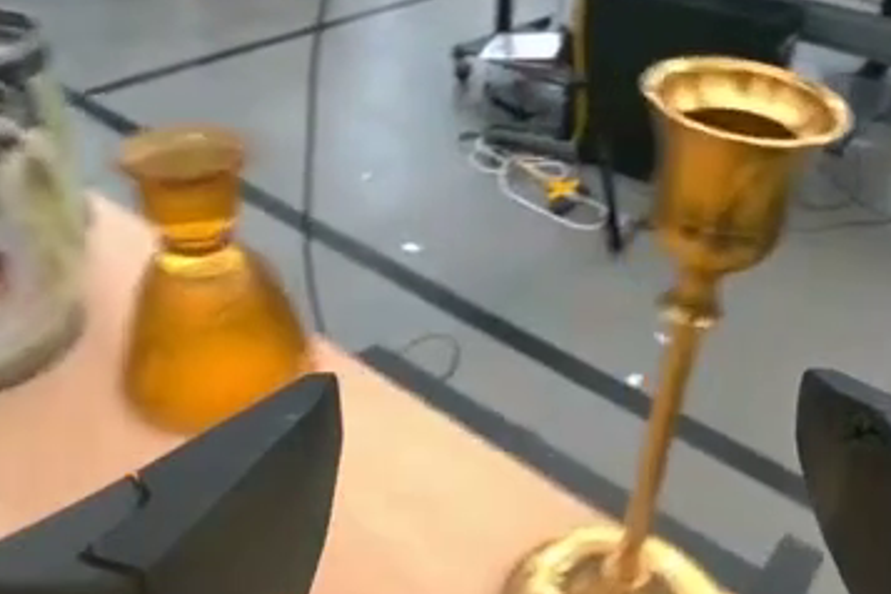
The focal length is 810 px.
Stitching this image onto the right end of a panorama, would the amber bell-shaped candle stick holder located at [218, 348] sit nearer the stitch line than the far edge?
yes
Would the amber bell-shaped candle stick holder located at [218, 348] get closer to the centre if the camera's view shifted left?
yes
